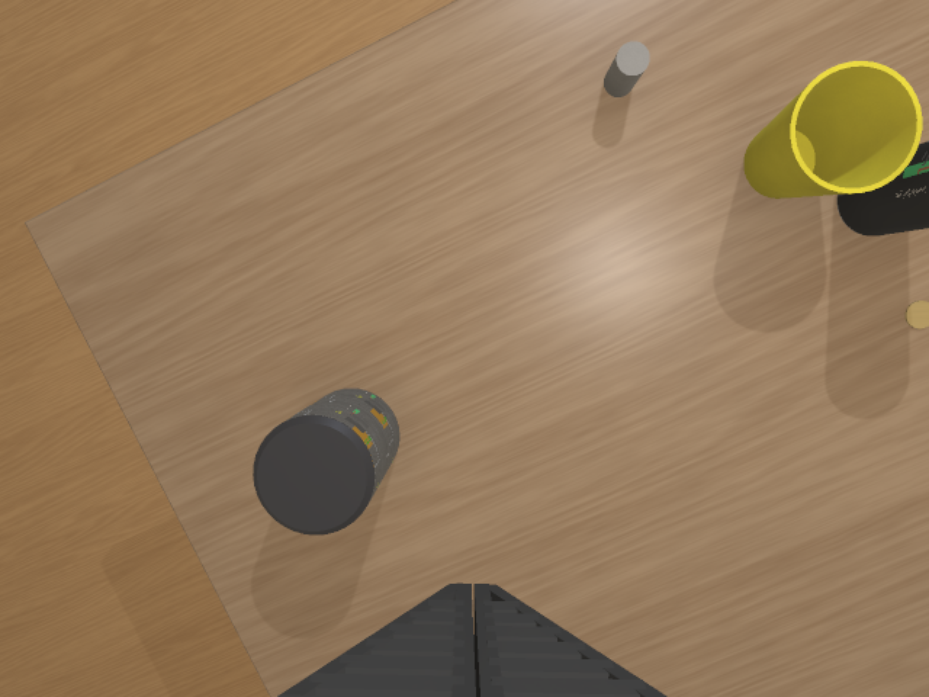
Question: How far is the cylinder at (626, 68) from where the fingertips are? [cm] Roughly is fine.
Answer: Roughly 36 centimeters

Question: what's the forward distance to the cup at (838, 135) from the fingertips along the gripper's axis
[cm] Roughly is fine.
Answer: Roughly 29 centimeters

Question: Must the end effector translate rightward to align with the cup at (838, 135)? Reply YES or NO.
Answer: YES

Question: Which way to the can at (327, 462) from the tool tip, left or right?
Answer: Left

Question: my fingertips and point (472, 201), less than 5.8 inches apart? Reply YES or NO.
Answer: NO

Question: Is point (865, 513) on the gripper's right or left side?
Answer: Right

